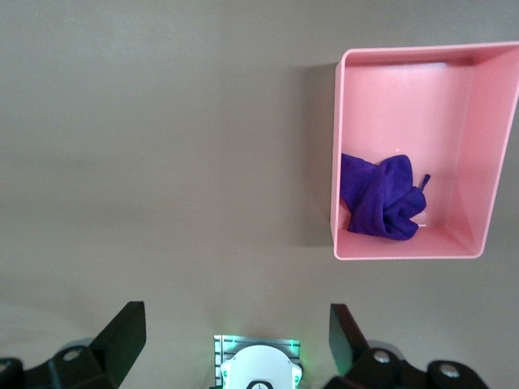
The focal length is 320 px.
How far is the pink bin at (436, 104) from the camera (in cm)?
49.1
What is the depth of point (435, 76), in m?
0.512
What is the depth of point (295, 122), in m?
0.549
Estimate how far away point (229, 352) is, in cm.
73.4
